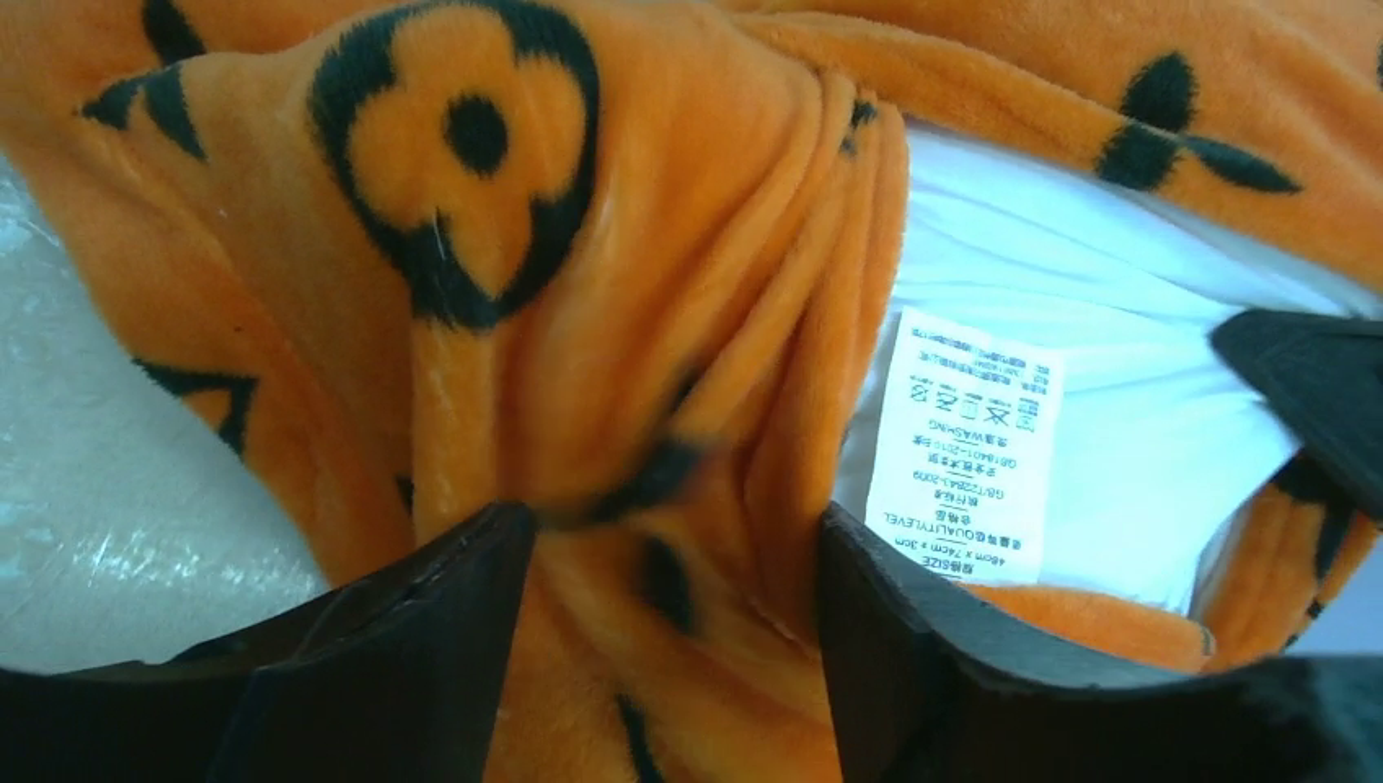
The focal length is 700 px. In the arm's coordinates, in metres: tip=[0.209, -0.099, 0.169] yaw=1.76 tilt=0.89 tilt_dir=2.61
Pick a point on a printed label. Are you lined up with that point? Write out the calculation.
Printed label: at (972, 392)
Spot straight below the gripper: (665, 516)
Gap right in the image ≈ 0.072 m
Gap up in the image ≈ 0.022 m
Image right, in the arm's axes = (cos(yaw), sin(yaw)) = (cos(1.76), sin(1.76)) = (-0.188, 0.982)
Image up, in the arm's axes = (-sin(yaw), cos(yaw)) = (-0.982, -0.188)
Move = gap right * image right + gap up * image up = 0.072 * (-0.188, 0.982) + 0.022 * (-0.982, -0.188) = (-0.035, 0.067) m
Target = tip + move = (0.209, -0.099) + (-0.035, 0.067) = (0.174, -0.032) m
Length of the move = sqrt((-0.035)^2 + 0.067^2) = 0.076 m
Lined up (within 0.02 m)? 0.076 >= 0.02, so no
